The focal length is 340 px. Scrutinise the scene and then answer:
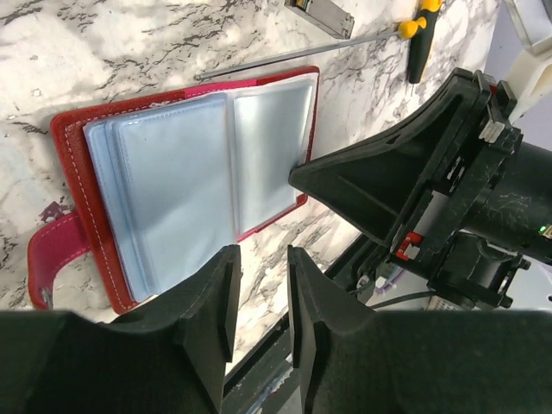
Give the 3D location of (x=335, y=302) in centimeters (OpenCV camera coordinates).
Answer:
(1.4, 2.3, 8.4)

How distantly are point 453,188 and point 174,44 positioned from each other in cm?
15.4

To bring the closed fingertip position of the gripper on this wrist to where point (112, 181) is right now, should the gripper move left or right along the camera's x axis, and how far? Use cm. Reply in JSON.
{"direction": "left", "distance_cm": 6.3}

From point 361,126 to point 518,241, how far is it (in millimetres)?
165

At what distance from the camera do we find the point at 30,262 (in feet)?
0.42

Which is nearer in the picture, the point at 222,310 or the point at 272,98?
the point at 222,310

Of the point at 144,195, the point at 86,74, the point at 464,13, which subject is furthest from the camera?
the point at 464,13

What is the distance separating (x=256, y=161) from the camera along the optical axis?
205 millimetres

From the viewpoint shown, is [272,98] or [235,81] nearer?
[235,81]

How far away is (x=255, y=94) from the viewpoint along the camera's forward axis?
0.19 meters

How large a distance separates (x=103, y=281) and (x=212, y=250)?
0.199ft

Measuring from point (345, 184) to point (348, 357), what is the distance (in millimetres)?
183

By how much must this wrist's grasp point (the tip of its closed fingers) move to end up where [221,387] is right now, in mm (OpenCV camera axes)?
(-11, 34, -48)

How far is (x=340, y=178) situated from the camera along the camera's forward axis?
21.8 cm

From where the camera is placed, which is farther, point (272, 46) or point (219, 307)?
point (272, 46)

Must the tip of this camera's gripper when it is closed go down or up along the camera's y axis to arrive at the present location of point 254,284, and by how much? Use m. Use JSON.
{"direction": "down", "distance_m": 0.039}

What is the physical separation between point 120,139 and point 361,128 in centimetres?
22.2

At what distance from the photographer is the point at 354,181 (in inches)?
8.41

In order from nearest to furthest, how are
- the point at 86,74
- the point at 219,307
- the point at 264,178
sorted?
the point at 219,307
the point at 86,74
the point at 264,178

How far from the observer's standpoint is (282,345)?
0.35 m

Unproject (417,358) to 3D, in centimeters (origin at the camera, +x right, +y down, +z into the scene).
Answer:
(1.3, 1.4, 3.1)

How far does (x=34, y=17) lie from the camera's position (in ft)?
0.37

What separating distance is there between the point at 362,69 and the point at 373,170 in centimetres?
11.0

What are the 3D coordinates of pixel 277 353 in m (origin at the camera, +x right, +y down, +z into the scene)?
(-0.002, 0.148, 0.351)

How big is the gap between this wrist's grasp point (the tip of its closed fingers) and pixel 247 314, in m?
0.15

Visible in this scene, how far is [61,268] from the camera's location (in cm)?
14.9

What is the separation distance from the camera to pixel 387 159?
0.643 feet
